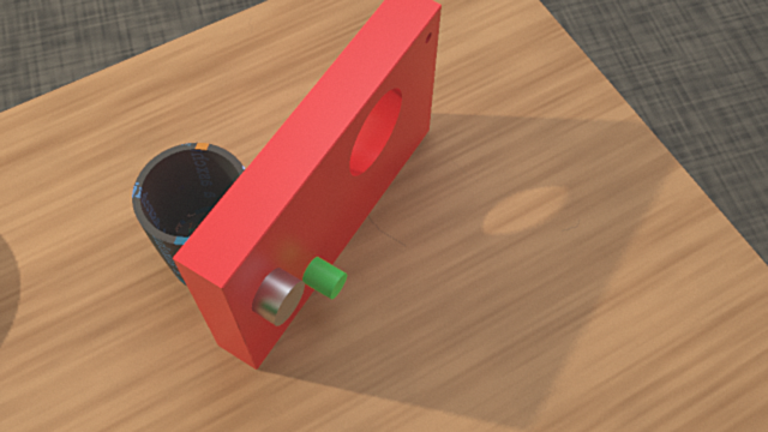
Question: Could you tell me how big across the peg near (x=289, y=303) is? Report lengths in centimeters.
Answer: 1.9cm.

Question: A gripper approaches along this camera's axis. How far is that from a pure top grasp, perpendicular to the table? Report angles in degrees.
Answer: 28 deg.

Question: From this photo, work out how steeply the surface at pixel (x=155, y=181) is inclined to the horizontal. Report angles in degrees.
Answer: 89 deg.

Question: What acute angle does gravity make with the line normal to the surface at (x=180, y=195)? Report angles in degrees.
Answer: 87 deg.

